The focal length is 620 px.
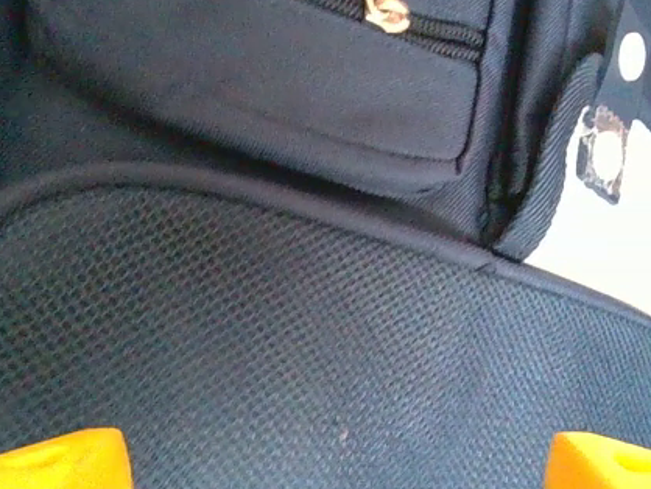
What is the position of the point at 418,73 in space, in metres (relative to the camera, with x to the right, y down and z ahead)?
(0.024, -0.044, 0.157)

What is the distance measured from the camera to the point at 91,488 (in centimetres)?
8.2

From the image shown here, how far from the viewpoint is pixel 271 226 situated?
13.1cm

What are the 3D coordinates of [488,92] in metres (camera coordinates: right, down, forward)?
(0.045, -0.042, 0.168)

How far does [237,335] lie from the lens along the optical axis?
0.125 meters

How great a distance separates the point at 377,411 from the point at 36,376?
0.237ft

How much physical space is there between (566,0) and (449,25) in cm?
4.4

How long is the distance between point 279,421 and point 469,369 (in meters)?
0.053

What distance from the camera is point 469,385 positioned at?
15.5 centimetres

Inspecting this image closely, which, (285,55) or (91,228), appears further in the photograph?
(285,55)

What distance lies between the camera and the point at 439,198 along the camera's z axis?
0.165m

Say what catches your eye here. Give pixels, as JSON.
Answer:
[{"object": "mesh panel", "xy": [302, 357]}]

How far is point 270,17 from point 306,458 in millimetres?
98

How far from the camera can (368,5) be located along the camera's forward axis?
15.3 centimetres

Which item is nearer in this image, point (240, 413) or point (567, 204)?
point (240, 413)

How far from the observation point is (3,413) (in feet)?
0.343

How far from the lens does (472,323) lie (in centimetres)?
15.4

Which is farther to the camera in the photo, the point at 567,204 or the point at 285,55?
the point at 567,204
